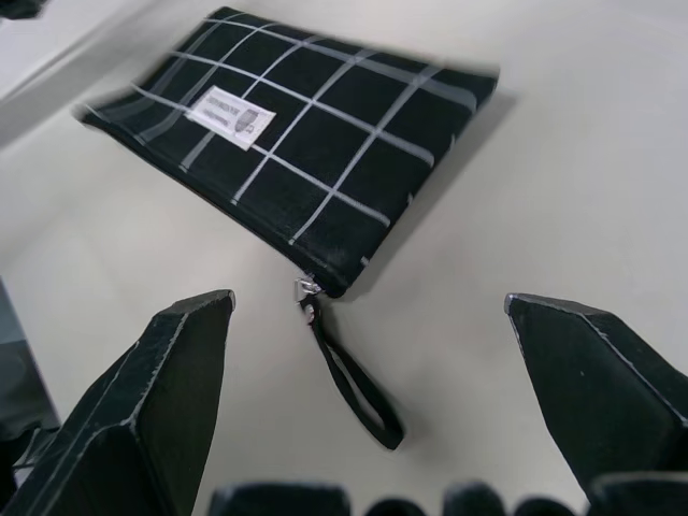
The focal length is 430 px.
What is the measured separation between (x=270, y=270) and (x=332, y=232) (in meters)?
0.042

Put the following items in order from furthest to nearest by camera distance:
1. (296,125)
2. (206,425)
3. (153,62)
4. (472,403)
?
(153,62) > (296,125) > (472,403) > (206,425)

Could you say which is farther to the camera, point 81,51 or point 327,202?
point 81,51

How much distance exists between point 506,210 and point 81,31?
1.334 feet

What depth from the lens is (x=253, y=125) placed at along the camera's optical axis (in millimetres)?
230

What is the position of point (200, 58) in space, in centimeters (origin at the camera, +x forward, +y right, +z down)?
(27.1, -8.9, -12.9)

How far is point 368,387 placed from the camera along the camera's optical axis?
0.168 meters

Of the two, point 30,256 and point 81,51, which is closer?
point 30,256

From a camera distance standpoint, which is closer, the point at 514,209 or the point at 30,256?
the point at 514,209

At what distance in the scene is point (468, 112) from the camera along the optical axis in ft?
0.654

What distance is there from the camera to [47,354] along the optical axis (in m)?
0.225

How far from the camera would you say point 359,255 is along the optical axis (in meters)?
0.181

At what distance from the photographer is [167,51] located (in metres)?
0.321

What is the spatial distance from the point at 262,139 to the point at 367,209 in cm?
7.5

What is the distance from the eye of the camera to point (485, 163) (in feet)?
0.659

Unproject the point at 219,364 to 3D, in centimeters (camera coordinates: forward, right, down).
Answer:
(8.7, -2.5, 2.2)

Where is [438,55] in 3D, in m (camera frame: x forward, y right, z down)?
(0.239, 0.056, -0.115)

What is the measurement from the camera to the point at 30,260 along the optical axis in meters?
0.262

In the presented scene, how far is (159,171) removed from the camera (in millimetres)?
264

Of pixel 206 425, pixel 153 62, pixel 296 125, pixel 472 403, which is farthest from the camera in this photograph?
pixel 153 62

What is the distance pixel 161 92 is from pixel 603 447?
287 millimetres

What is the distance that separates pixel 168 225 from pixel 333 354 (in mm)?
129

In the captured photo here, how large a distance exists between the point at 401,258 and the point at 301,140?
80 millimetres
